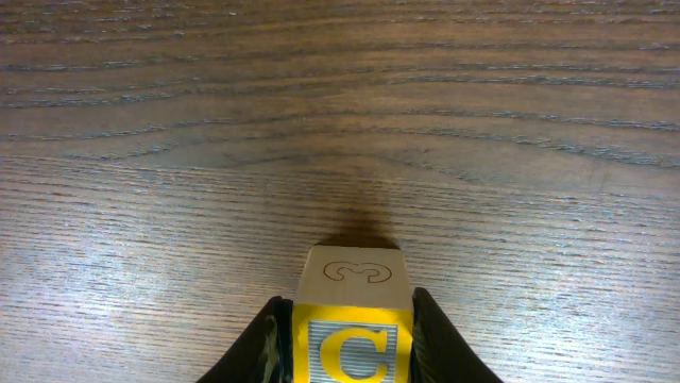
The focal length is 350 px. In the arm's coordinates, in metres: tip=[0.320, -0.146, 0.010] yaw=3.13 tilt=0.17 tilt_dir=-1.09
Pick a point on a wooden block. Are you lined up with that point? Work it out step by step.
Wooden block: at (353, 310)
Where the gripper would land: (337, 315)
Gap right in the picture ≈ 0.005 m
Gap up in the picture ≈ 0.010 m
Picture right, in the arm's axes = (cos(yaw), sin(yaw)) = (cos(3.13), sin(3.13)) = (-1.000, 0.012)
Picture up, in the arm's axes = (-sin(yaw), cos(yaw)) = (-0.012, -1.000)
Move = gap right × picture right + gap up × picture up = 0.005 × (-1.000, 0.012) + 0.010 × (-0.012, -1.000) = (-0.005, -0.010) m
New position = tip + move = (0.320, -0.146) + (-0.005, -0.010) = (0.315, -0.156) m
Length of the move = √((-0.005)² + (-0.010)²) = 0.011 m
Lined up (within 0.02 m)? 0.011 < 0.02, so yes
